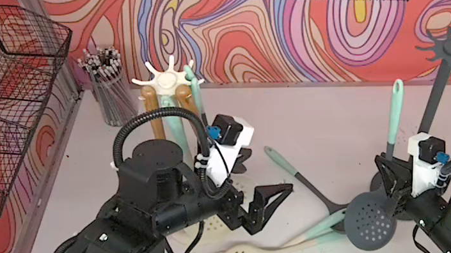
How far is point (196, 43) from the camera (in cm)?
116.5
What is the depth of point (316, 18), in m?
1.121
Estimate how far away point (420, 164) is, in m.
0.686
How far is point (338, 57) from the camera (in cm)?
121.0
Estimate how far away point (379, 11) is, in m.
1.106
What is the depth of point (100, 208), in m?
0.547
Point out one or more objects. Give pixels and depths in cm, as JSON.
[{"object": "grey skimmer mint handle", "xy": [195, 84], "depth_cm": 67.5}, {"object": "cream skimmer wooden handle", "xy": [183, 94], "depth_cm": 65.0}, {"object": "cream utensil rack stand", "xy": [168, 80], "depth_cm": 67.7}]
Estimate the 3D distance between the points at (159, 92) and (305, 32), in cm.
57.4
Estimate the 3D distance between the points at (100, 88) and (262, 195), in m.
0.616
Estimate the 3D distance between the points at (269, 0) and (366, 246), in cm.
59.5
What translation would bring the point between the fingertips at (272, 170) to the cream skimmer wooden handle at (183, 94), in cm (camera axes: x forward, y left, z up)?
-3.8, 12.2, 10.9
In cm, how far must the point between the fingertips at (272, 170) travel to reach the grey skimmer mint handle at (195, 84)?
16.8
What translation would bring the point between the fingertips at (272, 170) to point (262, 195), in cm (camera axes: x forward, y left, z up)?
-10.0, 1.1, -2.3
